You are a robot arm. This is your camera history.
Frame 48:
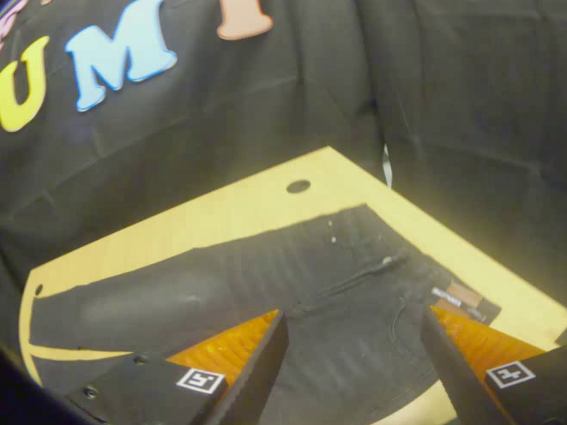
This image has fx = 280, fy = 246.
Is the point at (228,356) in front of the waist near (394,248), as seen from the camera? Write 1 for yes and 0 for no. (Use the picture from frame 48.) 1
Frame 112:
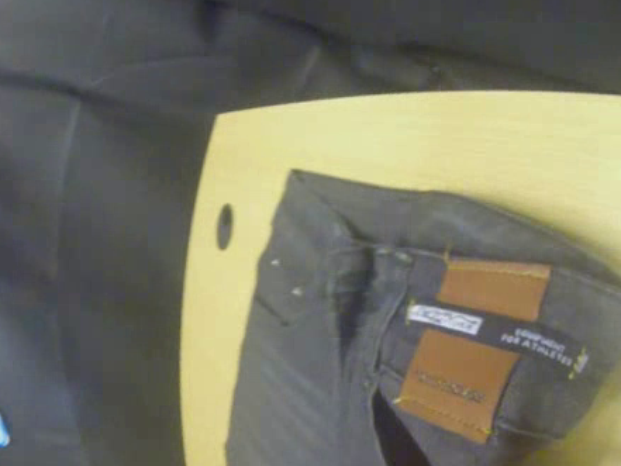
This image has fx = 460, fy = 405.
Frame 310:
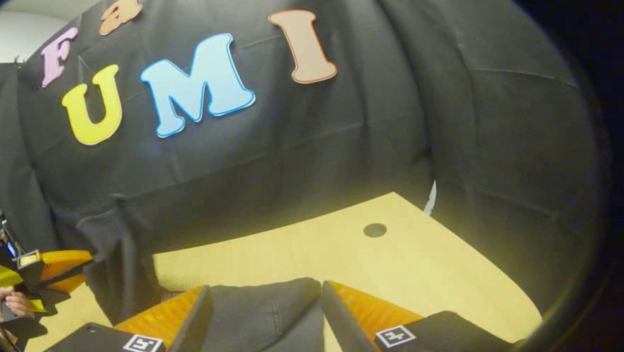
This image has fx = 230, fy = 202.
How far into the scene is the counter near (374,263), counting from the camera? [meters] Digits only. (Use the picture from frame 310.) 0.399
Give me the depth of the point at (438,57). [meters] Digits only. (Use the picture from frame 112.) 0.643
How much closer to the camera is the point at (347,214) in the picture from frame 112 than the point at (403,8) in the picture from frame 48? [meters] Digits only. 0.186
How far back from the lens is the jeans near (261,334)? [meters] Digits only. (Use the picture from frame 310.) 0.257
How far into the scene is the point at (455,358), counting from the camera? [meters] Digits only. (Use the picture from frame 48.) 0.077
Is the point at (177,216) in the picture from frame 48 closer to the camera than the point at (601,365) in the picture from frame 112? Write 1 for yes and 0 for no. 0
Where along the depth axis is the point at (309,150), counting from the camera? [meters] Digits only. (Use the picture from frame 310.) 0.732
